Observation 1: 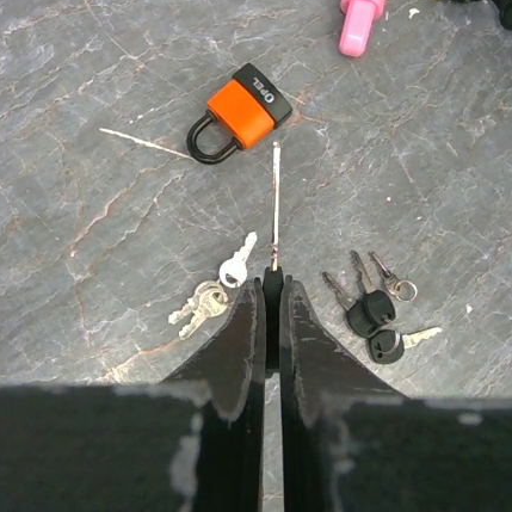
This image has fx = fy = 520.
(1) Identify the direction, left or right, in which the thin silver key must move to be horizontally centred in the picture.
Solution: left
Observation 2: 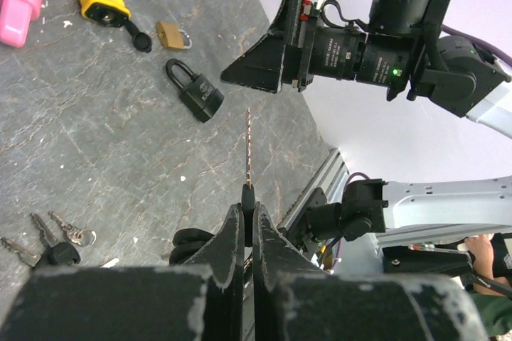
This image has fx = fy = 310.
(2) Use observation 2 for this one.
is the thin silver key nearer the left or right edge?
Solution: left
